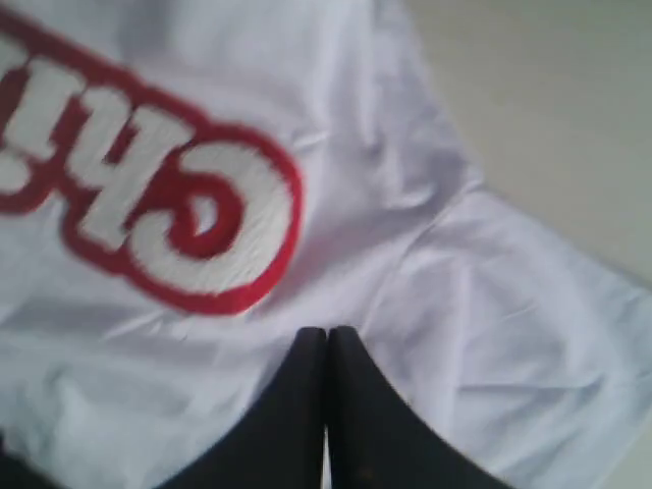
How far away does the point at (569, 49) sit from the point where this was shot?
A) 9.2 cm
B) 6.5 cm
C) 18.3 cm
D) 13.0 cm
C)

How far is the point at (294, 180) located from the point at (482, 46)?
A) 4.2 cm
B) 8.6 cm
B)

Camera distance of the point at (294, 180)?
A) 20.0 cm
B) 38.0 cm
A)

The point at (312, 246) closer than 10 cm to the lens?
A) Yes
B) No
B)

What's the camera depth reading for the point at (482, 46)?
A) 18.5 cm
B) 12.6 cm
A)

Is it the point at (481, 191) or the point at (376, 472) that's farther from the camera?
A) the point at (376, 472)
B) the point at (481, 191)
B)

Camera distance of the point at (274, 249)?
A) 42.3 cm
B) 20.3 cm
B)

